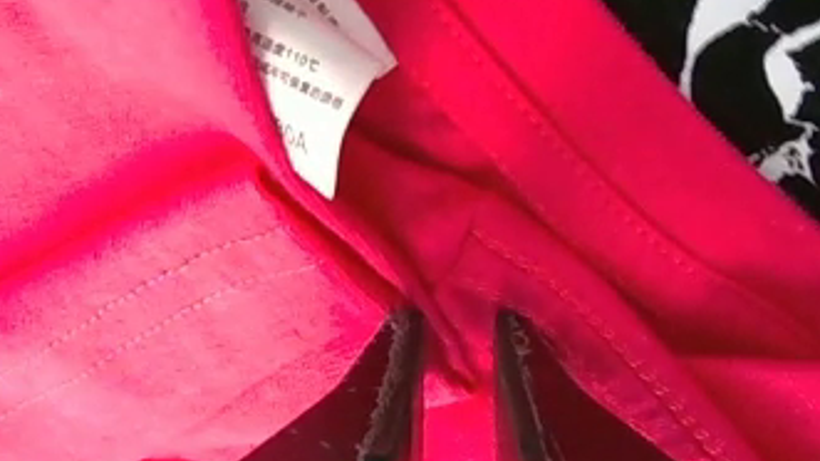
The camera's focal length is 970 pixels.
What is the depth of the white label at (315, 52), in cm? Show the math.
Physical size ≈ 1.5 cm
Edge pixels: (261, 73), (375, 31)
Apparent size = √((375 − 261)² + (73 − 31)²) = 121 px
Depth = focal length × physical size ÷ apparent size = 970 × 1.5 ÷ 121 = 12.0 cm
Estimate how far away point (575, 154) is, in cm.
13.0
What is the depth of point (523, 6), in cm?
12.4
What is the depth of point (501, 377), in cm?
12.3
